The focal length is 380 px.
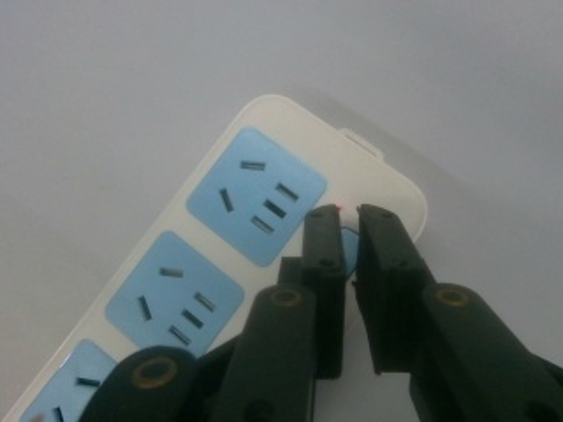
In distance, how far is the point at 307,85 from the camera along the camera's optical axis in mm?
154

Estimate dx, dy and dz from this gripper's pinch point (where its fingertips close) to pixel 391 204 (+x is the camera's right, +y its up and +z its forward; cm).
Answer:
(1.5, 0.8, 0.3)

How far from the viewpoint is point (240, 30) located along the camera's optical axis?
0.533 ft

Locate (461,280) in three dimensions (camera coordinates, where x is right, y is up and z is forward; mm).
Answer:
(66, -25, 134)

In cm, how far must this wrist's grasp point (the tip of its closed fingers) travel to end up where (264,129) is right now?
4.3

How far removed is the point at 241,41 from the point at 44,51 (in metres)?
0.089

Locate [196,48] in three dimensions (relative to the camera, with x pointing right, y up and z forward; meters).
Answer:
(-0.036, 0.069, 0.165)

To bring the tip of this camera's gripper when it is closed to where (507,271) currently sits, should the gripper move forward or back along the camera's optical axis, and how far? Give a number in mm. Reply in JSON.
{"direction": "forward", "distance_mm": 21}

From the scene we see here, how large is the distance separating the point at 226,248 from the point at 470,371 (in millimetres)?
83

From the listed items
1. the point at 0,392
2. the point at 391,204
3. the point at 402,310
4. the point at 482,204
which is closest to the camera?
the point at 402,310

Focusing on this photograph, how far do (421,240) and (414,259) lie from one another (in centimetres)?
7.0

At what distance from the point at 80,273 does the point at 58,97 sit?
3.03 inches

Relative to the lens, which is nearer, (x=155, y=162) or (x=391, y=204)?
(x=391, y=204)

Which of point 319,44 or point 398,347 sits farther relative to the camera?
point 319,44

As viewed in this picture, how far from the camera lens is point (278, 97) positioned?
12.6 centimetres

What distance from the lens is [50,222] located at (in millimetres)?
166

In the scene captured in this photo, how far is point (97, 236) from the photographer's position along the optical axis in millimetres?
161

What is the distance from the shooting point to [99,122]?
16.8 cm

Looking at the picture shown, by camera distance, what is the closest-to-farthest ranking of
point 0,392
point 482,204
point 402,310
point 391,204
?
point 402,310, point 391,204, point 482,204, point 0,392

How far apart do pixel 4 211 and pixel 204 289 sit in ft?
0.354

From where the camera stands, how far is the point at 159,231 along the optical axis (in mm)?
126

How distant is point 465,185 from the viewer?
138mm

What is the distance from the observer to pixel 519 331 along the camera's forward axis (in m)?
0.129

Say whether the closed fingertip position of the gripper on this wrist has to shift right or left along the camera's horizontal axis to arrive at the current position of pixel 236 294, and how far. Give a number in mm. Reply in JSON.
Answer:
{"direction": "left", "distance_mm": 32}

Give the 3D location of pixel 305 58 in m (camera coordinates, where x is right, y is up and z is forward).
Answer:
(0.010, 0.062, 0.156)

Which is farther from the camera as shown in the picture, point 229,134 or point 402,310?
point 229,134

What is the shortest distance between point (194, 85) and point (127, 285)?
86 millimetres
